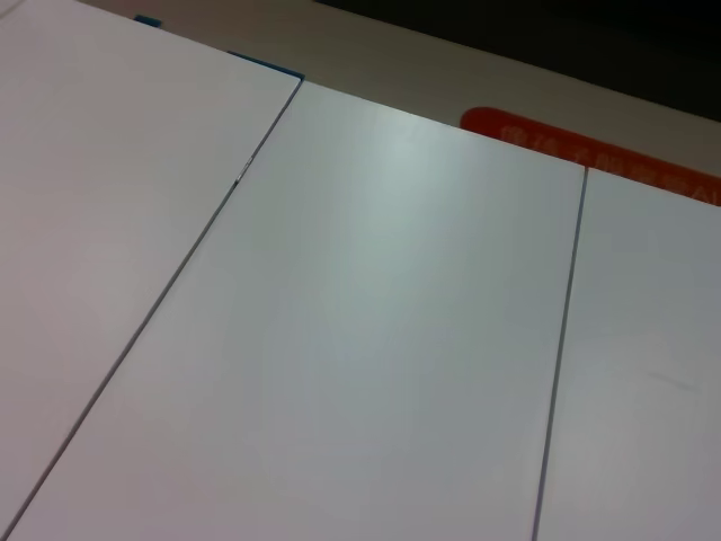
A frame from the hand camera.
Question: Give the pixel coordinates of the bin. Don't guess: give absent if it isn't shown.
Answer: absent

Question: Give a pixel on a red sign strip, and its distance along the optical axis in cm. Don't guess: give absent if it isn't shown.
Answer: <563, 147>, 207.7 centimetres

